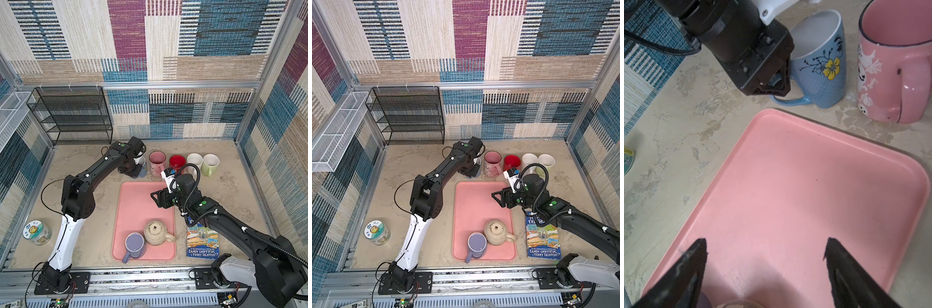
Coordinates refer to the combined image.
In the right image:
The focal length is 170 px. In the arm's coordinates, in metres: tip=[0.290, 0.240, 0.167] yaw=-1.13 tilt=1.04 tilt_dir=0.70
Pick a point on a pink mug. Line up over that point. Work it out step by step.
Pink mug: pixel (909, 53)
Spot straight below the gripper: (812, 253)
Offset right in the picture ≈ 0.120 m
Offset up in the picture ≈ 0.138 m
Picture right, in the arm's axes = (cos(yaw), sin(yaw)) = (cos(-1.13), sin(-1.13)) = (0.427, -0.904)
Picture up, in the arm's axes = (-sin(yaw), cos(yaw)) = (0.904, 0.427)
Move = offset right · picture right + offset up · picture up = 0.120 · (0.427, -0.904) + 0.138 · (0.904, 0.427) = (0.176, -0.050) m
New position = tip + move = (0.290, 0.240) + (0.176, -0.050) = (0.466, 0.190) m
Distance to move = √(0.176² + (-0.050)²) = 0.183 m
Lined up already (within 0.02 m)? 0.183 ≥ 0.02, so no
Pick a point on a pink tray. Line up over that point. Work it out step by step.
Pink tray: pixel (789, 173)
Spot straight below the gripper: (812, 253)
Offset right in the picture ≈ -0.021 m
Offset up in the picture ≈ 0.102 m
Picture right, in the arm's axes = (cos(yaw), sin(yaw)) = (cos(-1.13), sin(-1.13)) = (0.427, -0.904)
Picture up, in the arm's axes = (-sin(yaw), cos(yaw)) = (0.904, 0.427)
Move = offset right · picture right + offset up · picture up = -0.021 · (0.427, -0.904) + 0.102 · (0.904, 0.427) = (0.083, 0.063) m
New position = tip + move = (0.290, 0.240) + (0.083, 0.063) = (0.373, 0.303) m
Distance to move = √(0.083² + 0.063²) = 0.104 m
Lined up already (within 0.02 m)? 0.104 ≥ 0.02, so no
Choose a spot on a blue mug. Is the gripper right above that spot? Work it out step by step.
Blue mug: pixel (818, 66)
Spot straight below the gripper: (812, 253)
Offset right in the picture ≈ 0.049 m
Offset up in the picture ≈ 0.187 m
Picture right, in the arm's axes = (cos(yaw), sin(yaw)) = (cos(-1.13), sin(-1.13)) = (0.427, -0.904)
Picture up, in the arm's axes = (-sin(yaw), cos(yaw)) = (0.904, 0.427)
Move = offset right · picture right + offset up · picture up = 0.049 · (0.427, -0.904) + 0.187 · (0.904, 0.427) = (0.190, 0.036) m
New position = tip + move = (0.290, 0.240) + (0.190, 0.036) = (0.480, 0.276) m
Distance to move = √(0.190² + 0.036²) = 0.193 m
Lined up (within 0.02 m)? 0.193 ≥ 0.02, so no
